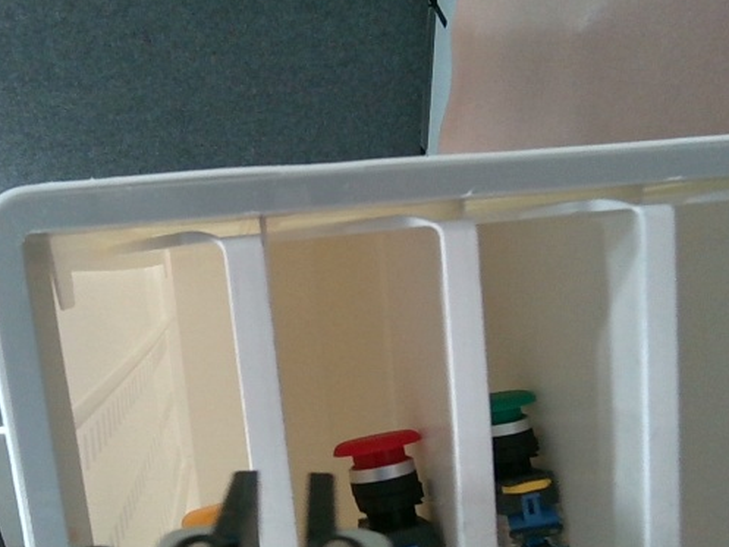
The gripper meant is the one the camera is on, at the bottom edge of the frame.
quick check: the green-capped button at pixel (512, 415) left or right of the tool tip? right
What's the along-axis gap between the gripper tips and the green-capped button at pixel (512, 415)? 11.1 centimetres
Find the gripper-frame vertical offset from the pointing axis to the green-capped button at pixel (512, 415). up by 0.2 centimetres
